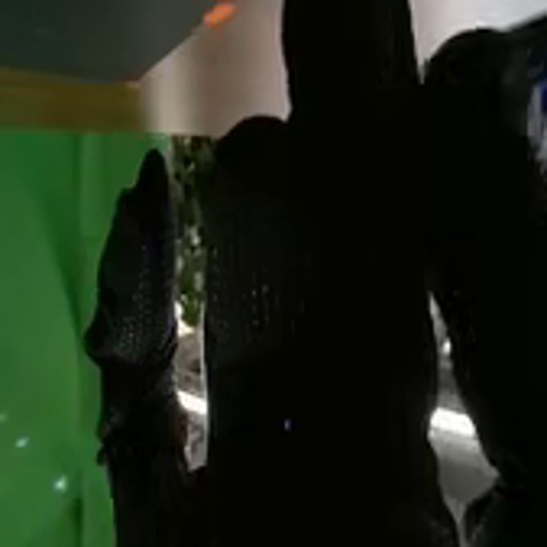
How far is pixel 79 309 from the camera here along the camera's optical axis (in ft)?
3.83

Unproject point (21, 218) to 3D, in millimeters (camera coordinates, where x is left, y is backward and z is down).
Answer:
(725, -1041, -89)

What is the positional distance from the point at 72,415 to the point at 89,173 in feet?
1.45

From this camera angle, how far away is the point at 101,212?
1123 millimetres

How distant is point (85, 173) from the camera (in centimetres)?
109.7

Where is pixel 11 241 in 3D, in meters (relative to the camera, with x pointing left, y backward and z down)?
(0.744, -1.027, -0.052)

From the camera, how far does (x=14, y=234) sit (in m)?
1.03

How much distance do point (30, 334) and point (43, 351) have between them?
0.04 m

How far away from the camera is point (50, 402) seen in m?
1.11

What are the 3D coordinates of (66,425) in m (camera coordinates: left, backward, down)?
(0.662, -1.153, 0.274)

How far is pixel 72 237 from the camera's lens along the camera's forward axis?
114.1 centimetres

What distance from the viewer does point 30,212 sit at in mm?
1057

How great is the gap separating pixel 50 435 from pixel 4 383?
6.19 inches

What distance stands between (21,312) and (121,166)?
371 mm

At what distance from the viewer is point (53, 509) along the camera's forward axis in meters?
1.14

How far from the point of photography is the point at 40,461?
3.639 ft
